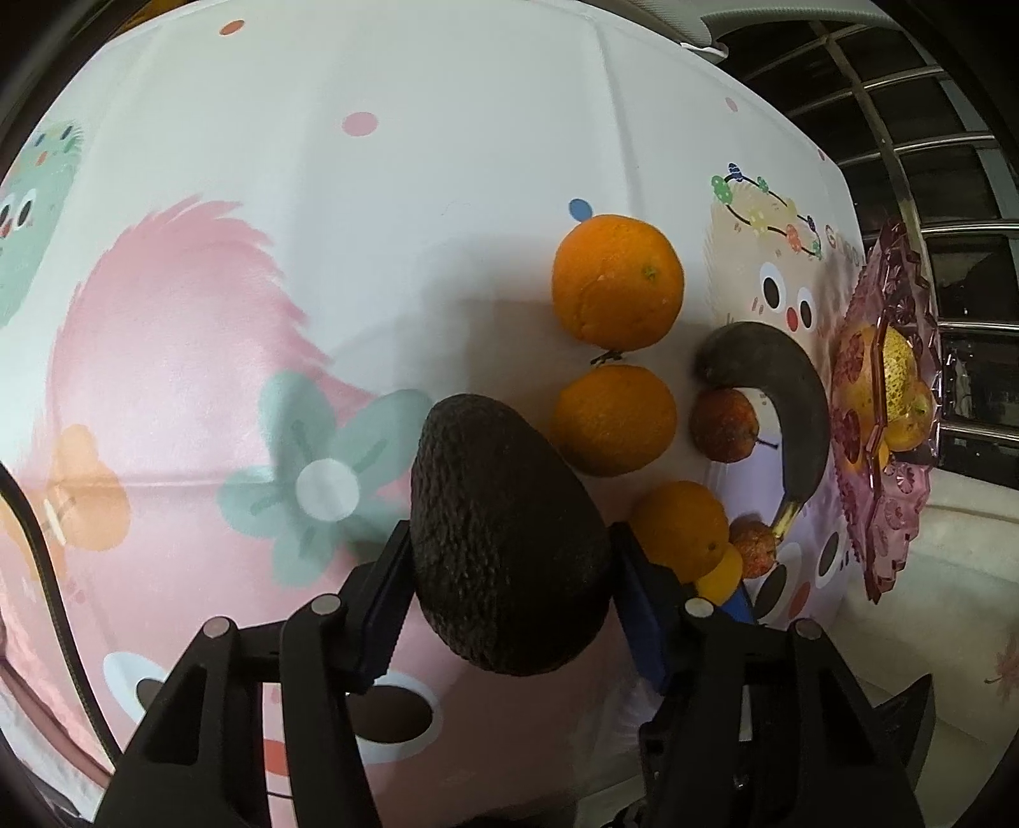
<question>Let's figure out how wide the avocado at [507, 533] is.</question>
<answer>About 4.8 cm</answer>
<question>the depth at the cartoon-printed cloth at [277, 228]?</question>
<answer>About 9.8 cm</answer>
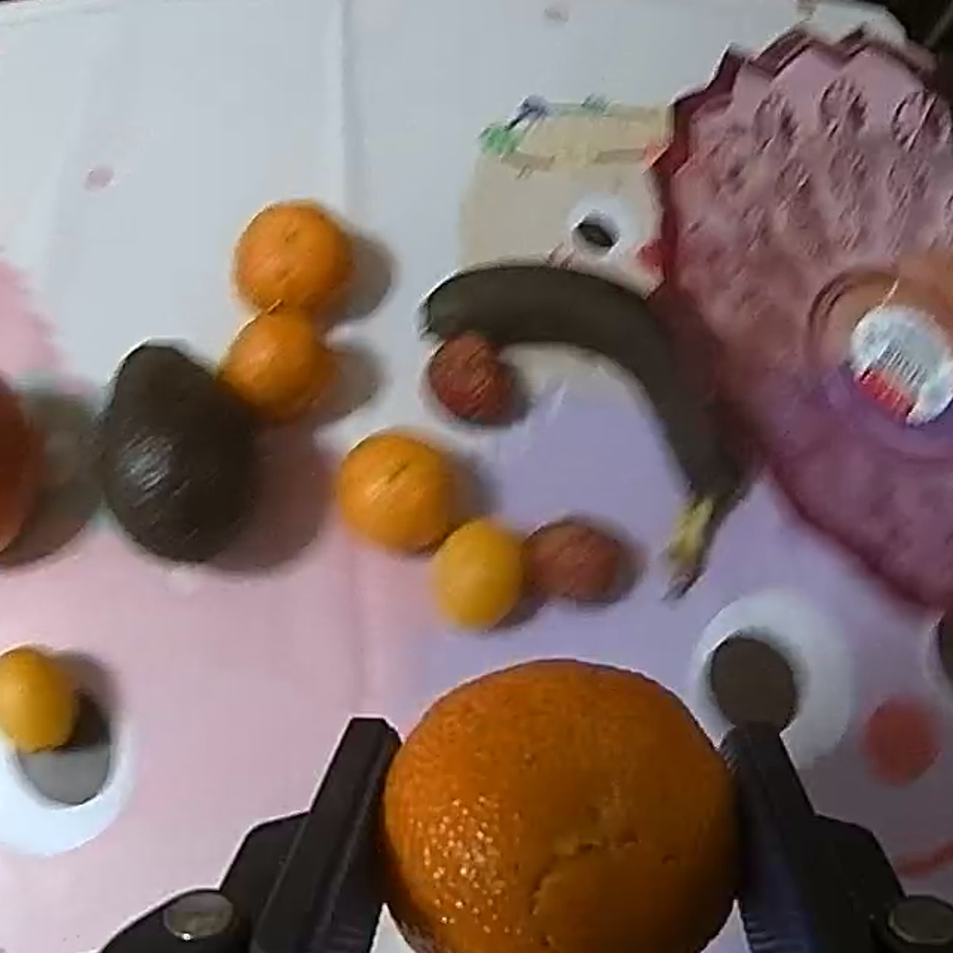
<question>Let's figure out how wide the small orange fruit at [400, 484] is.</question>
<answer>About 4.0 cm</answer>
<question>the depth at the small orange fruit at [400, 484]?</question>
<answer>About 28.8 cm</answer>
